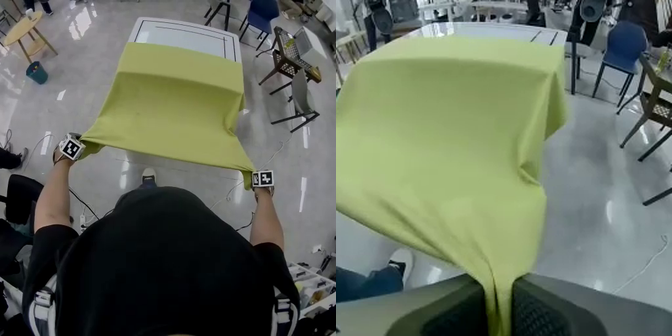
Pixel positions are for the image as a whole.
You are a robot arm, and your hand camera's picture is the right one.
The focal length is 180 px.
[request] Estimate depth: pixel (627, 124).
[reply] Approximately 79.2 in.
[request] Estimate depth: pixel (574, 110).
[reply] Approximately 83.1 in.
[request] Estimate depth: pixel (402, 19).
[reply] Approximately 209.3 in.
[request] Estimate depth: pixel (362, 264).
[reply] Approximately 39.0 in.
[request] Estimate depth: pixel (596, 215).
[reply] Approximately 51.3 in.
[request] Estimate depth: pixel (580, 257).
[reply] Approximately 44.0 in.
